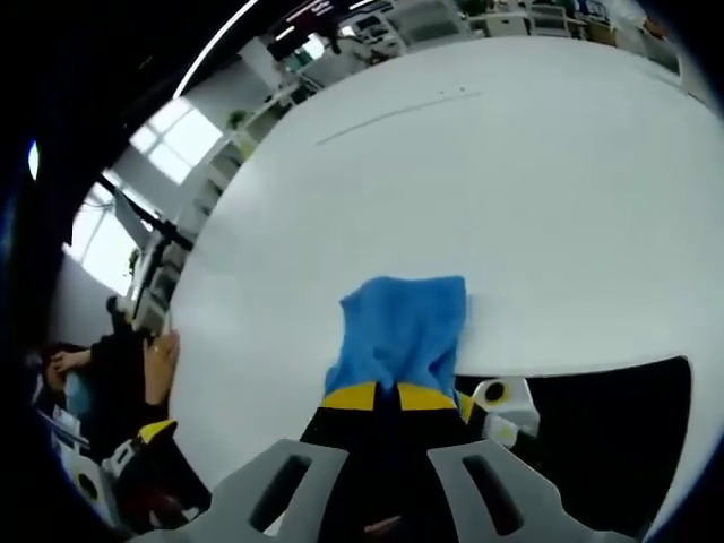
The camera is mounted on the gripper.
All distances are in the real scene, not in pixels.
Question: Any idea how far the spot at pixel column 232, row 324 is from the spot at pixel column 233, row 224?
Answer: 258 millimeters

Question: How far away does the spot at pixel column 459, row 217 sit from the point where this was shot?
Answer: 173 millimeters

Question: What's the distance from my viewpoint to the spot at pixel column 183, row 379?
Answer: 274 millimeters

Question: How far does the camera sit from the spot at pixel column 307, row 382?
Answer: 169 millimeters

